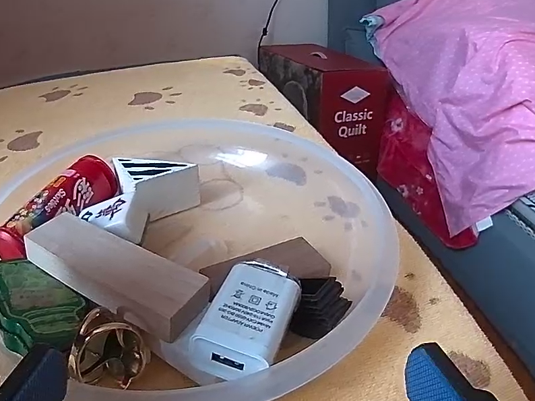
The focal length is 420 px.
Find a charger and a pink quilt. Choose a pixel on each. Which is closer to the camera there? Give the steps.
Charger: pixel (245, 320), depth ≈ 14.5 cm
Pink quilt: pixel (506, 74), depth ≈ 85.7 cm
Compare the depths: 14.5 < 85.7
Closer to the camera: charger
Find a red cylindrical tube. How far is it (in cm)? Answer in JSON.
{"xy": [50, 203], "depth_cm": 21.4}
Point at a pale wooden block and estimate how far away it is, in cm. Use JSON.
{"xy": [118, 273], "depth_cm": 16.8}
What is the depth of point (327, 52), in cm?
149.9
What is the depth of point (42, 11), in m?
1.367
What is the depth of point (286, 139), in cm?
26.9
